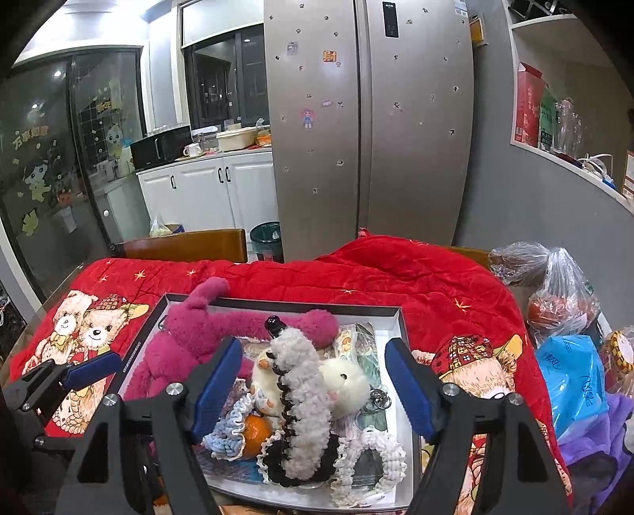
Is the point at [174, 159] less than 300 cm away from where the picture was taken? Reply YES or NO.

YES

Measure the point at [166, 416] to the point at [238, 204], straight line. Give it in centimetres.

Measured point to point, the point at [166, 416] and the point at [238, 204] are 172.0 cm apart.

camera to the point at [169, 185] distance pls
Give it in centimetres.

The point at [169, 185] has a depth from the camera of 156.8 cm.

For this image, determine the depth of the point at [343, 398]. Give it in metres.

The z-distance from the camera to the point at [343, 398] is 0.175 m.

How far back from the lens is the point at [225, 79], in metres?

Looking through the camera, the point at [225, 79] is about 1.449 m away.

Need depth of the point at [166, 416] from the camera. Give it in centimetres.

The distance between the lens and the point at [166, 416] is 5.7 cm.

